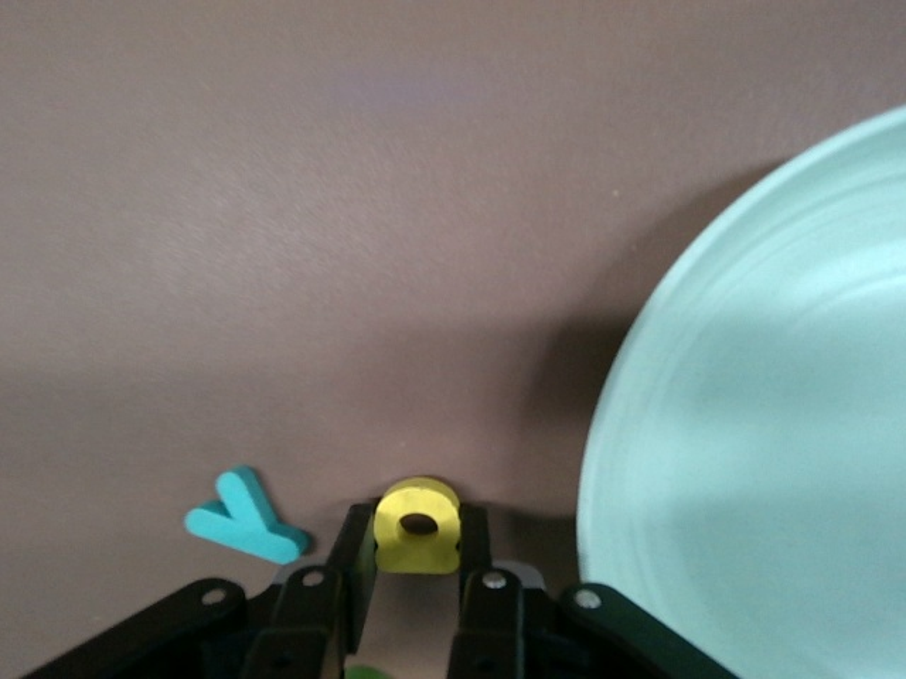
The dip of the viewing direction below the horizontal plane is 83 degrees.
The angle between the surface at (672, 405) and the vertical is 65 degrees.
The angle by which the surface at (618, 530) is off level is 48 degrees.
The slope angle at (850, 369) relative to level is 1 degree.
